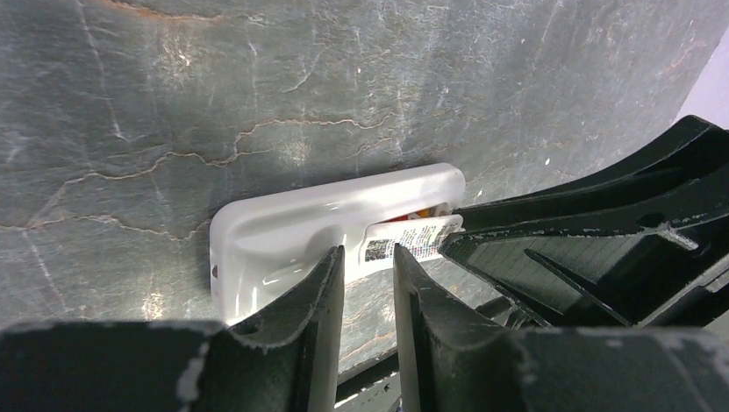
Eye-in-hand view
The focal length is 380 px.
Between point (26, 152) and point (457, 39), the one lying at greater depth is point (457, 39).
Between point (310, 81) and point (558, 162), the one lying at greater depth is point (558, 162).
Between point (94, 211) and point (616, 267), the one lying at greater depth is point (616, 267).
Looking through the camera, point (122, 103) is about 9.8 centimeters away.
